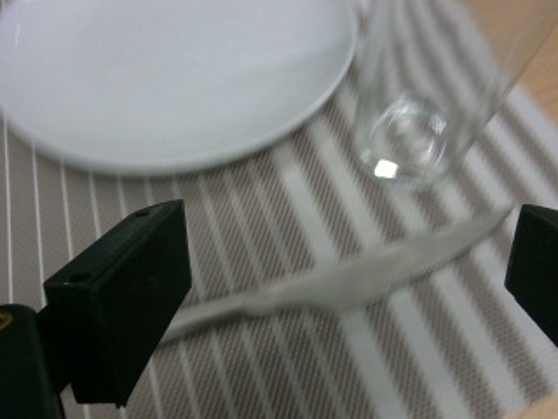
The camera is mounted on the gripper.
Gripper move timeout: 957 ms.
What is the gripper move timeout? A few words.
957 ms
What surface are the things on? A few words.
A striped placemat or cloth
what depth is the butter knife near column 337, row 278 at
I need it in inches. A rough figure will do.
Approx. 6 inches
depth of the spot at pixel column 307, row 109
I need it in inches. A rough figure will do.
Approx. 7 inches
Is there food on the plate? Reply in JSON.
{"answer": "no"}
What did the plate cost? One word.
Unknown
